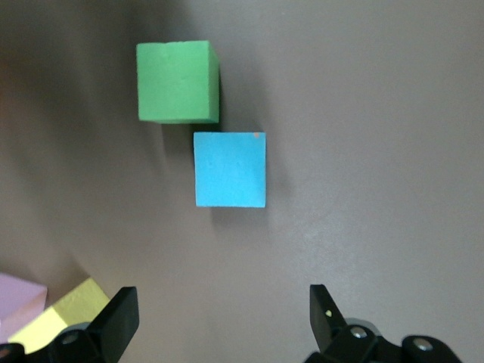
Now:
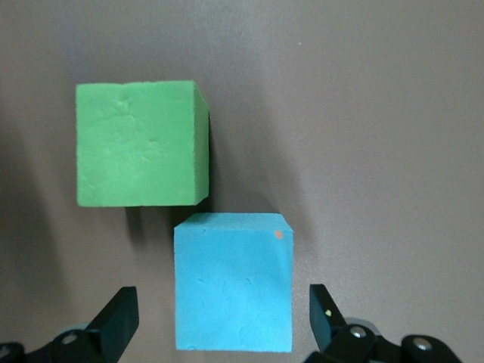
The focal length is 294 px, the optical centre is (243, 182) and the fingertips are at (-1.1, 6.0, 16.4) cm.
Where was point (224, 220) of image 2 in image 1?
[226, 133]
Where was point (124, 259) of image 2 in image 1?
[161, 165]
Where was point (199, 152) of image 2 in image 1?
[212, 86]
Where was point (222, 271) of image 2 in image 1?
[223, 158]
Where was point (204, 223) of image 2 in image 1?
[213, 132]
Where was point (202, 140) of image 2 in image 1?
[214, 80]
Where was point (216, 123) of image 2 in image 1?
[224, 72]
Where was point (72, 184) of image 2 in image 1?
[135, 107]
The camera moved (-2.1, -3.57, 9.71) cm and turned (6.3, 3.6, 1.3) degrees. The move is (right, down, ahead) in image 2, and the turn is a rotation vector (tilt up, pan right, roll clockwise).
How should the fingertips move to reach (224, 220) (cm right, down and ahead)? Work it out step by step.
Match in image 1: (226, 133)
Lens distortion: small
With the camera's turn undone = (226, 133) rotated by (-6.3, -3.6, -1.3) degrees = (207, 166)
Shift in y = 166 − 220 = -54 px
Pixels from centre = 166 − 182 = -16 px
Depth = (focal length × move down − pixels from centre × move ahead) ÷ shift = (294 × (-3.57) − (-16) × 9.71) ÷ (-54) = (-1049.58 − (-155.36)) ÷ (-54) = -894.22 ÷ (-54) = 16.6 cm
Right of the camera = (x − centre x) × depth ÷ focal length = (224 − 243) × 16.6 ÷ 294 = -1.1 cm
Down from the camera = (y − centre y) × depth ÷ focal length = (220 − 182) × 16.6 ÷ 294 = 2.1 cm
From the fingertips = (right, down, depth) − fingertips = (-1.1, 2.1, 16.6) − (-1.1, 6.0, 16.4) = (0.0, -3.9, 0.2) cm
Is that point where the fingertips would close? no
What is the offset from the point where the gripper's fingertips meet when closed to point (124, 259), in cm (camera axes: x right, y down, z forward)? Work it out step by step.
Match in image 1: (161, 165)
Lens distortion: small
With the camera's turn undone = (161, 165) rotated by (-6.3, -3.6, -1.3) degrees = (141, 199)
Shift in y = 199 − 259 = -60 px
Pixels from centre = 199 − 182 = 17 px
Depth = (focal length × move down − pixels from centre × move ahead) ÷ shift = (294 × (-3.57) − 17 × 9.71) ÷ (-60) = (-1049.58 − 165.07) ÷ (-60) = -1214.65 ÷ (-60) = 20.2 cm
Right of the camera = (x − centre x) × depth ÷ focal length = (124 − 243) × 20.2 ÷ 294 = -8.2 cm
Down from the camera = (y − centre y) × depth ÷ focal length = (259 − 182) × 20.2 ÷ 294 = 5.3 cm
From the fingertips = (right, down, depth) − fingertips = (-8.2, 5.3, 20.2) − (-1.1, 6.0, 16.4) = (-7.1, -0.7, 3.8) cm
Is that point where the fingertips would close? no
